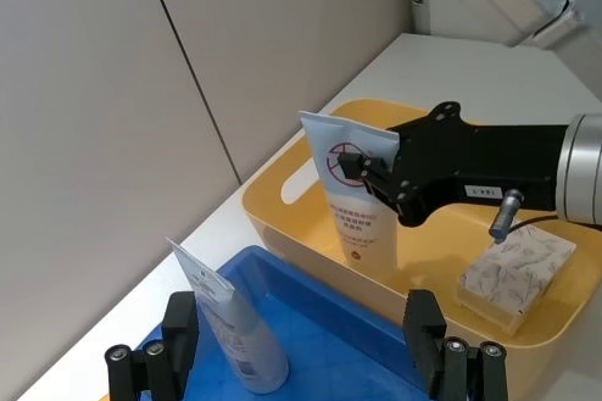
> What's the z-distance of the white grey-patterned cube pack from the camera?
Around 42.2 cm
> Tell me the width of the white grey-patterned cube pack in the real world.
Around 6.2 cm
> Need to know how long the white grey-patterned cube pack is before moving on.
Around 9.9 cm
